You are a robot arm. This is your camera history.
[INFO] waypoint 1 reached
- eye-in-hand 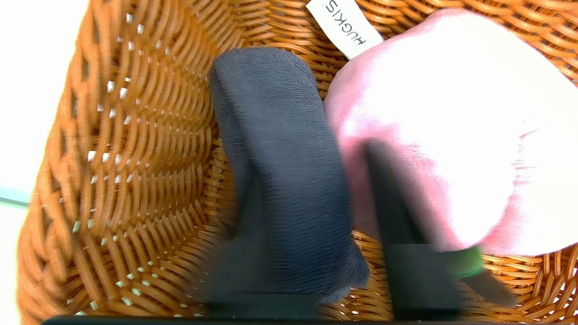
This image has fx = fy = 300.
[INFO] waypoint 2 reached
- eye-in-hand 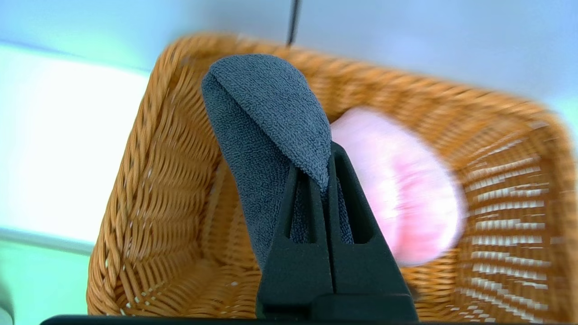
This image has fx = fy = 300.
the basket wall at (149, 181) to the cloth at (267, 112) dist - 11 centimetres.
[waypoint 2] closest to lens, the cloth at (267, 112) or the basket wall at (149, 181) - The cloth.
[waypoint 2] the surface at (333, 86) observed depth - 22 centimetres.
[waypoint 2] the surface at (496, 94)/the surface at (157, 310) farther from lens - The surface at (496, 94).
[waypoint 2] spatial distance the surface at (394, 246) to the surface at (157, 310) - 15 centimetres.
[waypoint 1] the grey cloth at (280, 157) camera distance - 12 centimetres.
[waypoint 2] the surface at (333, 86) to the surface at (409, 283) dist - 18 centimetres.
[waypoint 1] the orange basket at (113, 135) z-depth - 11 centimetres.
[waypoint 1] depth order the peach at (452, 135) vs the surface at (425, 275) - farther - The peach at (452, 135).
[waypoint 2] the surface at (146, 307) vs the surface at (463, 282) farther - The surface at (463, 282).
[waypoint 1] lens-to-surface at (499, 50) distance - 12 centimetres.
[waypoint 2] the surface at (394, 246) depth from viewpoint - 18 centimetres.
